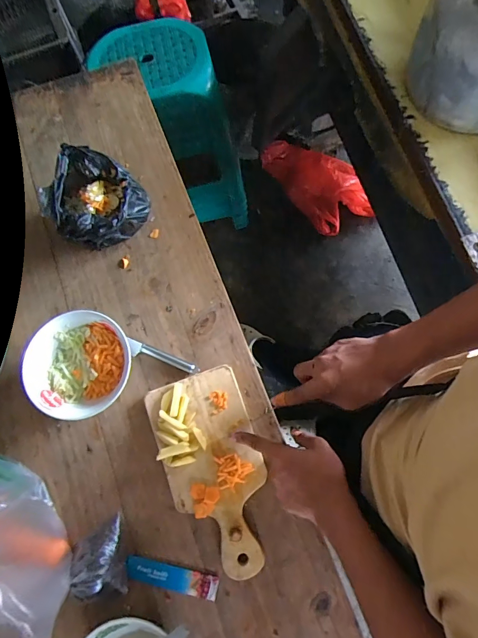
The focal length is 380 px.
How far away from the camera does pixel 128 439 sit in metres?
0.59

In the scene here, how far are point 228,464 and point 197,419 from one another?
3.17 inches

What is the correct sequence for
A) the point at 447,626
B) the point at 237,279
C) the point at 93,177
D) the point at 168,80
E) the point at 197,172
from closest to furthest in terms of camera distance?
the point at 447,626, the point at 93,177, the point at 168,80, the point at 197,172, the point at 237,279

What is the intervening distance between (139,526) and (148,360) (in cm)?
24.4

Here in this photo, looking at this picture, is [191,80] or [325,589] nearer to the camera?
[325,589]

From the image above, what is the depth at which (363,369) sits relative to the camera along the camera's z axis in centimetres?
45.1

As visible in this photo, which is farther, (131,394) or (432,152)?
(432,152)

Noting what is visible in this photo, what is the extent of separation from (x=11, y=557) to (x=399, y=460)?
492 mm

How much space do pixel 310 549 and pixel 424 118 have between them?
0.78 meters

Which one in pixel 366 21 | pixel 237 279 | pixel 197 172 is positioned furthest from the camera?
pixel 237 279

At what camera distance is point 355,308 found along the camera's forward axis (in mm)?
1405

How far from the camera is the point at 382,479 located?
430 mm

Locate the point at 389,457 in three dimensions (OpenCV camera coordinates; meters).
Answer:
(0.172, 0.158, 0.430)

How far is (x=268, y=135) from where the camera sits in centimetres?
143.6

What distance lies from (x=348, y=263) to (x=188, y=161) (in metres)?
0.70

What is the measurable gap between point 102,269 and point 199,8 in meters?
1.81

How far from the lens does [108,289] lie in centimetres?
65.1

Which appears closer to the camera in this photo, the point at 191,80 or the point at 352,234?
the point at 191,80

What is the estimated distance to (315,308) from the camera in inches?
55.53

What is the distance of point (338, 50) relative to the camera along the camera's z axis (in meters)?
0.86

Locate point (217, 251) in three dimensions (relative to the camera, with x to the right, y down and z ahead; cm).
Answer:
(-8.3, -25.4, 142.0)

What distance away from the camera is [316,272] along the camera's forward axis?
145.3cm

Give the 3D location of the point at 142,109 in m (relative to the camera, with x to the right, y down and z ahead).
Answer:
(-0.188, -0.408, 0.735)
